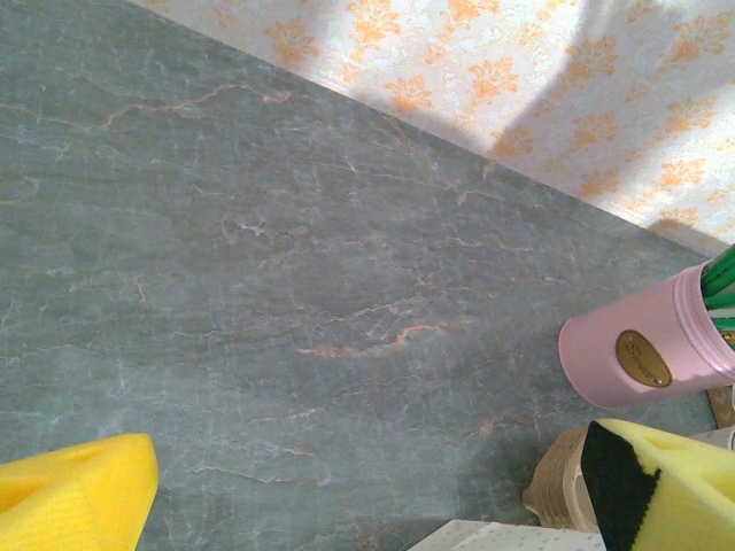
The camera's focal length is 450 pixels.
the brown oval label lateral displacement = Right 246 millimetres
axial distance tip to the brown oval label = 268 millimetres
